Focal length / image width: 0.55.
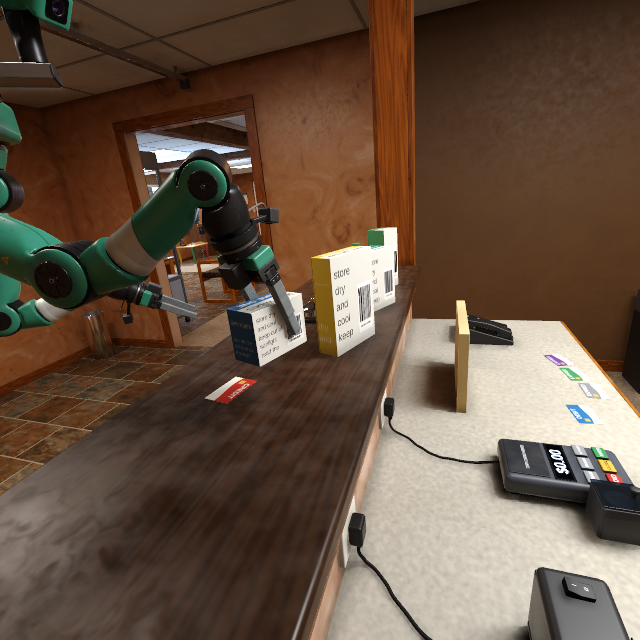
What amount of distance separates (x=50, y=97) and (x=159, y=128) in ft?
3.249

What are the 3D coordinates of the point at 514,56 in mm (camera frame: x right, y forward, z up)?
(1199, 2240, 1625)

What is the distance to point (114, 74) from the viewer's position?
2805mm

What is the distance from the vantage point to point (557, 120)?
2.279 m

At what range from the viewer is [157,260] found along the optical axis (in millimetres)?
494

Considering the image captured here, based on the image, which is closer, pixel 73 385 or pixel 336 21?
pixel 336 21

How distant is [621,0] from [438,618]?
10.031ft

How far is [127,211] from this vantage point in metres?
3.529

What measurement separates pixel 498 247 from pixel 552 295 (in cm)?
51.9

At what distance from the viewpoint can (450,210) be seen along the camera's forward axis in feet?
8.658

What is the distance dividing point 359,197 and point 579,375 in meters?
2.078

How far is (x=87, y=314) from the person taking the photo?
149.00 inches

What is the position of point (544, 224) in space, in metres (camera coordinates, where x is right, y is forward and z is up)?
(1.536, 2.486, 0.653)

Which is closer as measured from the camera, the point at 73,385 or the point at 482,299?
the point at 482,299

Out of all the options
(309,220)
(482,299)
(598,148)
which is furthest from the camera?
(309,220)

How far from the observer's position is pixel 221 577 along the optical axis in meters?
0.337

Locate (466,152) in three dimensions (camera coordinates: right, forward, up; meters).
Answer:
(1.003, 2.488, 1.147)

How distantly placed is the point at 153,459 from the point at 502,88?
2.824 meters

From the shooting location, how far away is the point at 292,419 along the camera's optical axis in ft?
1.864

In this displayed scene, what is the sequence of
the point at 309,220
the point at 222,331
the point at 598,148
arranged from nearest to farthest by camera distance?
the point at 598,148
the point at 309,220
the point at 222,331

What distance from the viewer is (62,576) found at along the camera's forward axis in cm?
35.3

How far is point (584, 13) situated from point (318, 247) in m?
2.140

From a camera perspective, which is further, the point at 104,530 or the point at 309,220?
the point at 309,220
